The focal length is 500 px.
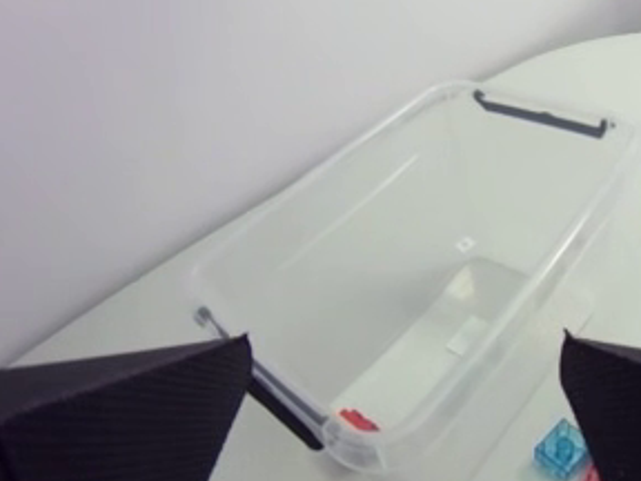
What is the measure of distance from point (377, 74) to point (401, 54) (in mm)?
48

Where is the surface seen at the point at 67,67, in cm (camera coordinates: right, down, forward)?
(-28.9, -18.5, 49.2)

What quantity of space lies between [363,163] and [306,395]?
199 mm

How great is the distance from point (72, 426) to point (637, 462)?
8.4cm

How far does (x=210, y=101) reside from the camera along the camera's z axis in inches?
23.50

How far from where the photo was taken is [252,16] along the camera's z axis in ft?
1.856

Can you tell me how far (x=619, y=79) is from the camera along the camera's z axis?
0.654m

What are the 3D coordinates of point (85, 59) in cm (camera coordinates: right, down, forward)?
(-27.0, -19.5, 49.7)

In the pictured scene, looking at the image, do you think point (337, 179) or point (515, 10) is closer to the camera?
point (337, 179)

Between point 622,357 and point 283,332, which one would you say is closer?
point 622,357

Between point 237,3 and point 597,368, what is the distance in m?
0.577

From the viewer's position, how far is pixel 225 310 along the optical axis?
0.316 m

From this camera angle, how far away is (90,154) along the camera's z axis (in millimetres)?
554

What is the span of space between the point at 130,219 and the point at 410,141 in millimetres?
392

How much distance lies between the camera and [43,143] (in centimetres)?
51.8

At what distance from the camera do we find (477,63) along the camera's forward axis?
2.481 feet

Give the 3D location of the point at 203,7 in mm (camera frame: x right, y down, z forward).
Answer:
(-144, -265, 534)

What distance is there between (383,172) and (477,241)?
15.8cm

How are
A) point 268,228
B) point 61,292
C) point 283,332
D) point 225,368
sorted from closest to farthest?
point 225,368, point 268,228, point 283,332, point 61,292

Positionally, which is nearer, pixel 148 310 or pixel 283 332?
pixel 283 332

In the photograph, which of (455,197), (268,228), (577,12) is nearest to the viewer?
(268,228)

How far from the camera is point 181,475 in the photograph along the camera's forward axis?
7.6cm

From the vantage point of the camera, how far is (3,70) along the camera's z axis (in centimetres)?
45.3
